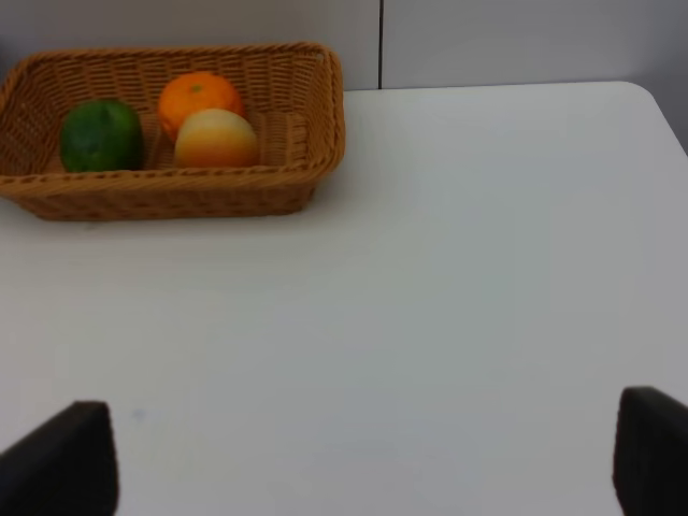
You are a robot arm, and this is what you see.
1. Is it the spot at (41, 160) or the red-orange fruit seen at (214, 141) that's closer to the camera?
The red-orange fruit seen at (214, 141).
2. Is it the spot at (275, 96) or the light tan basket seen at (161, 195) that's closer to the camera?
The light tan basket seen at (161, 195).
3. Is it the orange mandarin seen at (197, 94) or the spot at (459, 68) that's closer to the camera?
The orange mandarin seen at (197, 94).
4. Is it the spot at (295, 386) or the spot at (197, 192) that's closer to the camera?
The spot at (295, 386).
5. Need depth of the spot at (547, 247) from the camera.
519 mm.
